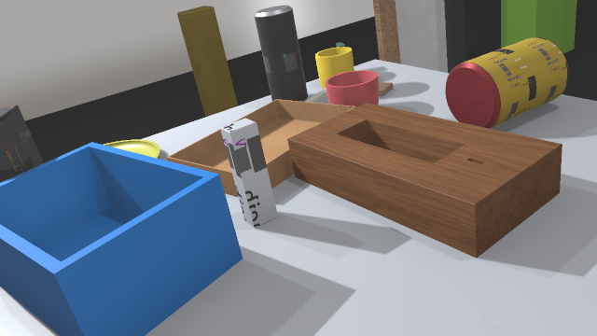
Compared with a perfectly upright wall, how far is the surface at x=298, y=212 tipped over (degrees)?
90

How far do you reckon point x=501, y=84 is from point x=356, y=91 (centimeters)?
16.6

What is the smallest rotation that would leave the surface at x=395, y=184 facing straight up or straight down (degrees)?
90

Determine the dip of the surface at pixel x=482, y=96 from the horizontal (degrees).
90

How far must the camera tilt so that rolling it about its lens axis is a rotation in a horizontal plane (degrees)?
65

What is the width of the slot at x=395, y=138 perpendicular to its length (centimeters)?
4.1

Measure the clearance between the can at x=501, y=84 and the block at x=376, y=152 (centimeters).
6.2

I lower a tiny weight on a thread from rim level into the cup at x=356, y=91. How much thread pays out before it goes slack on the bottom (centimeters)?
4.1

